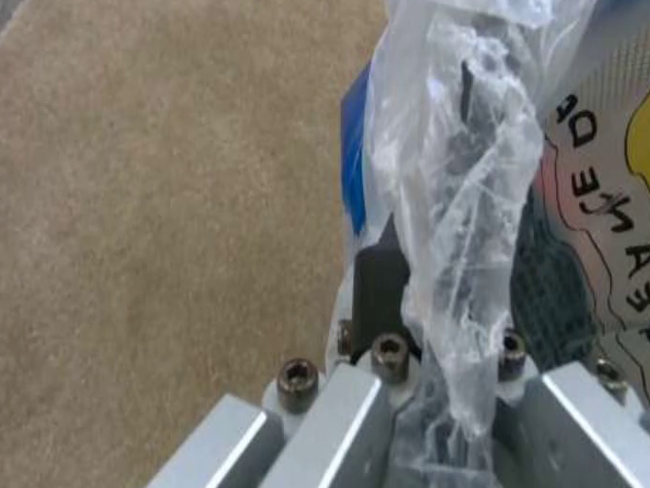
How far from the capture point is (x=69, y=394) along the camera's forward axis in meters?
0.36

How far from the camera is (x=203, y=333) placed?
39.4 centimetres

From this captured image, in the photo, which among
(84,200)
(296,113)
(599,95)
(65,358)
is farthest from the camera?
(296,113)

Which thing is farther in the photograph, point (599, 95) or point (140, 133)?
point (140, 133)

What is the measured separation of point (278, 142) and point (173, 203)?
113 millimetres

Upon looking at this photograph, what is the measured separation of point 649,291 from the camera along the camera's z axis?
0.22 m

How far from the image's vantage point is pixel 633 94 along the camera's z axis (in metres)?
0.19

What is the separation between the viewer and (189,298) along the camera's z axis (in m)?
0.40

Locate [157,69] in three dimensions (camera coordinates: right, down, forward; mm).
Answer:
(-172, -136, 497)

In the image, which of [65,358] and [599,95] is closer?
[599,95]

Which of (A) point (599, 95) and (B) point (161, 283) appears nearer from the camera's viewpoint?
(A) point (599, 95)

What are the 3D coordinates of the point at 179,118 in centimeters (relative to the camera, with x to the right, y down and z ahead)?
(-14.4, -9.4, 47.7)

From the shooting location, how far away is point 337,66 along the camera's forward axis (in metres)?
0.54

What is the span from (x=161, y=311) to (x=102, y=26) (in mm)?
262

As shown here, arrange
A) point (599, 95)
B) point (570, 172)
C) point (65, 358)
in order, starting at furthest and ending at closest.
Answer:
1. point (65, 358)
2. point (570, 172)
3. point (599, 95)

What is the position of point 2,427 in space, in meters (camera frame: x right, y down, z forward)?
(-0.227, 0.098, 0.350)

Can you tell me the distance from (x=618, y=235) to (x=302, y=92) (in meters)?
0.36

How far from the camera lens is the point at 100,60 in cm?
49.3

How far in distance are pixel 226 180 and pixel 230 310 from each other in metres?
0.10

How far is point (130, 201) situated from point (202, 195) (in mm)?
61

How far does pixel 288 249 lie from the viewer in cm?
43.5

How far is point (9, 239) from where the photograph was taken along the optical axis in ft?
1.33

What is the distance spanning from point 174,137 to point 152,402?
0.645ft
